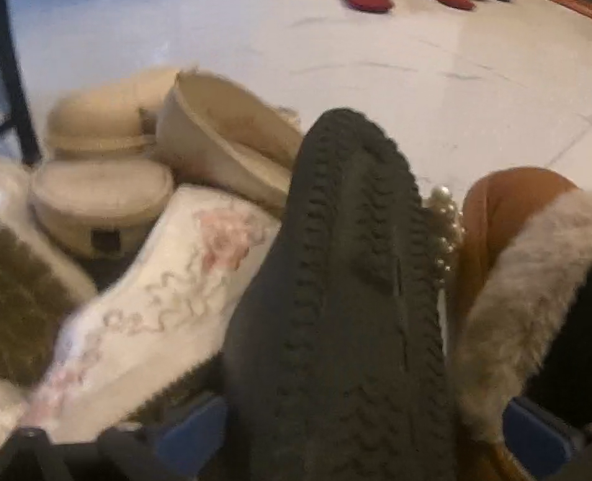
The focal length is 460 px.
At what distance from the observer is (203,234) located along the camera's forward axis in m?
0.250

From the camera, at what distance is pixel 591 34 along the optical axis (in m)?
1.107

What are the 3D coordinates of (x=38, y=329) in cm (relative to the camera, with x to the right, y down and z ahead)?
(-14.9, 4.5, 23.1)

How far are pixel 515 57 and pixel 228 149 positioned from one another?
704mm

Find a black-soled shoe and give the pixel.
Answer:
(347,317)

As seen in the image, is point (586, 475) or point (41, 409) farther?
point (41, 409)

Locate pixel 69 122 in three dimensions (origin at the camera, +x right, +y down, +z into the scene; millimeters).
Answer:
(-170, -90, 308)

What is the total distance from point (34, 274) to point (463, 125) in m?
0.473

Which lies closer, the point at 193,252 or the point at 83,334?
the point at 83,334

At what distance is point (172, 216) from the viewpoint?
0.252 metres

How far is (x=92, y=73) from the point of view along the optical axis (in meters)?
0.591

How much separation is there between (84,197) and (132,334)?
10.9 centimetres

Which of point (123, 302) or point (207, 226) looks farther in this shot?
point (207, 226)

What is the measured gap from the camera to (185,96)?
0.316 m

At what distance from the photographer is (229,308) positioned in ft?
0.733

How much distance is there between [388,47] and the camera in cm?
69.4

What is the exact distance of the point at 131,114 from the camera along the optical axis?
32.3 centimetres

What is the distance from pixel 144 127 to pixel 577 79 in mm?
788
